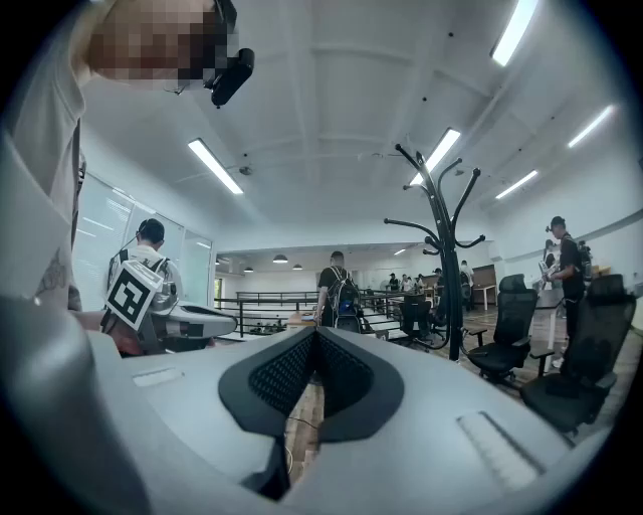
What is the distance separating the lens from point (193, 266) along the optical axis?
103.20 inches

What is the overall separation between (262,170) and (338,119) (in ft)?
5.937

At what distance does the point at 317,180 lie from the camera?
3.243 metres

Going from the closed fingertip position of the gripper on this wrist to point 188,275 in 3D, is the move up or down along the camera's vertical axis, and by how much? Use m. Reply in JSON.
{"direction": "down", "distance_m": 0.389}

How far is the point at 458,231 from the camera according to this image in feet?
10.318

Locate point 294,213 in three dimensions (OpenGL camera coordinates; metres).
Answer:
(-0.582, 0.911, -3.400)

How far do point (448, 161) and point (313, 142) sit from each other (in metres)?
2.633

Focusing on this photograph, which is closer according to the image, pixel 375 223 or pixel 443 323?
pixel 443 323

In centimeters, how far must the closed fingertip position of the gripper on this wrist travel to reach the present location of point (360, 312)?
172.1

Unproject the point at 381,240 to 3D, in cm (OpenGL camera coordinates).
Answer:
(135.6, 27.6, -322.1)

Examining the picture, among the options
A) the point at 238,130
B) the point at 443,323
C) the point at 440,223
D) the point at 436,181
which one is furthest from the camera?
the point at 436,181

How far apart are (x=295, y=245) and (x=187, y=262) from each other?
2.297 meters

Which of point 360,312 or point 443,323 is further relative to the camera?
point 443,323

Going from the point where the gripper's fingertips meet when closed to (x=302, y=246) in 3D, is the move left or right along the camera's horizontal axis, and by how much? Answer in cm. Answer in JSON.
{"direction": "left", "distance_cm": 37.0}

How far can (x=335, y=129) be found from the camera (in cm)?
208.9

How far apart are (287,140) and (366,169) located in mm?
1670

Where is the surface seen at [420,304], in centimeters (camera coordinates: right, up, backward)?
(153.3, -78.0, -200.8)

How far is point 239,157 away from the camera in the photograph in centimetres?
246.0

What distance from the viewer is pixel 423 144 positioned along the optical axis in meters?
2.087

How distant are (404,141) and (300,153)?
6.286ft

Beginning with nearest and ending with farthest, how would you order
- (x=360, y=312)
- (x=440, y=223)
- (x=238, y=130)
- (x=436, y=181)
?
(x=440, y=223) → (x=360, y=312) → (x=238, y=130) → (x=436, y=181)

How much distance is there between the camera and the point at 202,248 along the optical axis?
288.3 cm

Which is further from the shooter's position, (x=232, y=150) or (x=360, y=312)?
(x=232, y=150)

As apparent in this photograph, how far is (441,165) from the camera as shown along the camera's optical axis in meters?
2.305

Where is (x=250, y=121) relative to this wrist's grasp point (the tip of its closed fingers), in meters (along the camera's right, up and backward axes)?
(-1.093, 2.145, -1.714)

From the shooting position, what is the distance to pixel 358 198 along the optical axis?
134.43 inches

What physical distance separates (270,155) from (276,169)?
362mm
